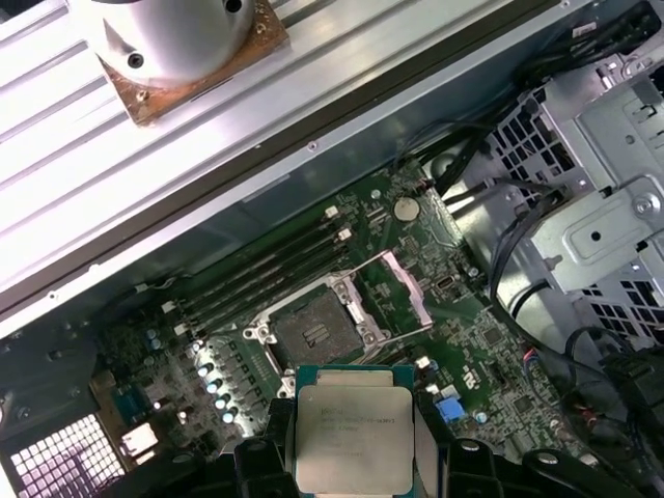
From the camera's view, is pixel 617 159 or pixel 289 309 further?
pixel 289 309

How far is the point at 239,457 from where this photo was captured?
10.5 centimetres

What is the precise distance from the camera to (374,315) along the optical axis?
33.1 cm

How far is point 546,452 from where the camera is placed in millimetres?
106

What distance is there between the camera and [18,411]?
0.714 ft

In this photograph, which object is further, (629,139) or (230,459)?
(629,139)

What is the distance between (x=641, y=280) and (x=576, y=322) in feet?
0.299

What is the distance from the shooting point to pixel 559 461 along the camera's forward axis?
10.3 centimetres

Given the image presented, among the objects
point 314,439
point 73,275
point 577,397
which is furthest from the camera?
point 577,397

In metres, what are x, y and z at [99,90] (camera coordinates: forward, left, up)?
(0.365, 0.206, 0.145)

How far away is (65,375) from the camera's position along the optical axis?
0.834 feet

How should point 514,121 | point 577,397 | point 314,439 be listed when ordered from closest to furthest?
point 314,439
point 514,121
point 577,397

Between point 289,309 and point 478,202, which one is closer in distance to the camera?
point 289,309

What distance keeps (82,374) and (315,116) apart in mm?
230

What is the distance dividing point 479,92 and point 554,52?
0.162 ft

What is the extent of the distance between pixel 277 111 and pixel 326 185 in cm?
10.9

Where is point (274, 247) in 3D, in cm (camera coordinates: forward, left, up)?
(33.5, 4.5, 0.5)

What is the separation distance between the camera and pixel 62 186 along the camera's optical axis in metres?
0.355

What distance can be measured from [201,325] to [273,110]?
0.193m

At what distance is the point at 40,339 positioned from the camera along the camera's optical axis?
241 mm

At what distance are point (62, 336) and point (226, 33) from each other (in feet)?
0.850

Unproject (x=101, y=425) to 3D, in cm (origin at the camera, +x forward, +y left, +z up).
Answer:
(29.3, 16.5, -12.4)

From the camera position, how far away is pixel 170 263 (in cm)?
27.7
